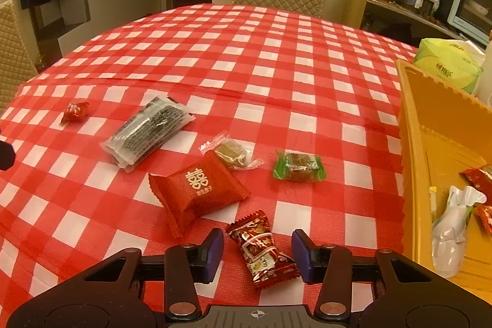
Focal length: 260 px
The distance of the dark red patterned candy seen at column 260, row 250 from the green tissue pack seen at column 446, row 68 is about 44.9 cm.
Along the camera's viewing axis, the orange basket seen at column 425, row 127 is 27.6 cm out.
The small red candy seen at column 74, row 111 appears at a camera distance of 23.0 cm.
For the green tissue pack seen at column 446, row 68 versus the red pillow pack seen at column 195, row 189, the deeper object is the green tissue pack.
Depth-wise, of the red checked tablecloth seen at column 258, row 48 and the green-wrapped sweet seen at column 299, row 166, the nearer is the green-wrapped sweet.
